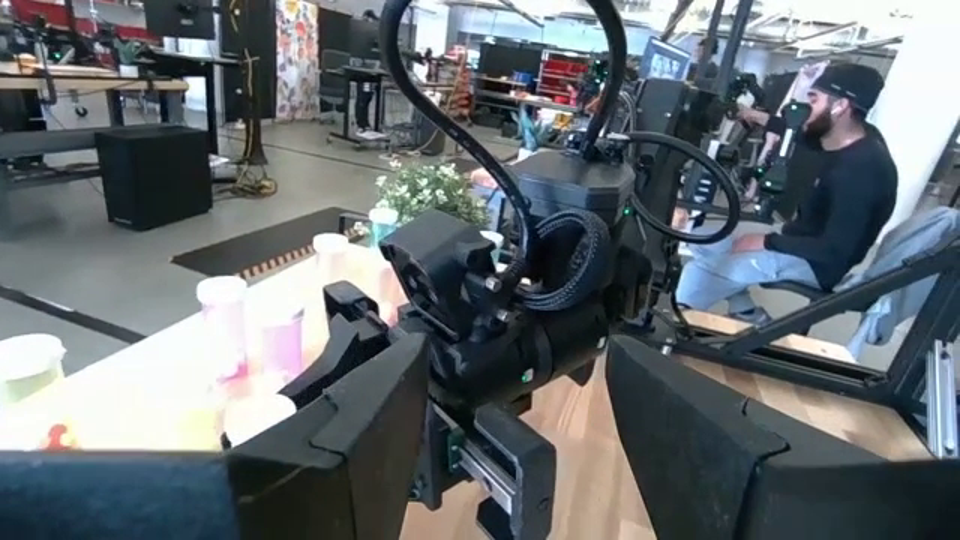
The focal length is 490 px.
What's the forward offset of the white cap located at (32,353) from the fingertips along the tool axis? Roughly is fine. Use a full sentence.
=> Along the gripper's pointing direction, the white cap located at (32,353) lies ahead of the fingertips by 9 cm.
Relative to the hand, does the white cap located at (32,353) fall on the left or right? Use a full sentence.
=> Relative to my fingers, the white cap located at (32,353) is on my left.
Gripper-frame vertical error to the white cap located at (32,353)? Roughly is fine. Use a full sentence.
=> In gripper coordinates, the vertical correction needed to align with the white cap located at (32,353) is 5 cm down.
